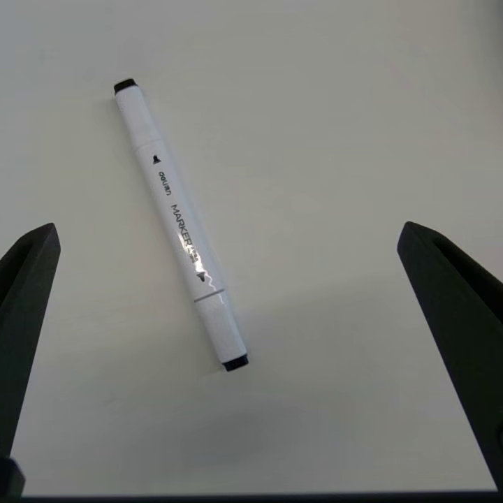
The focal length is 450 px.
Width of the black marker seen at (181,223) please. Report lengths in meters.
0.017 m
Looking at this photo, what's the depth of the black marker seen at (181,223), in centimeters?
21.7 cm
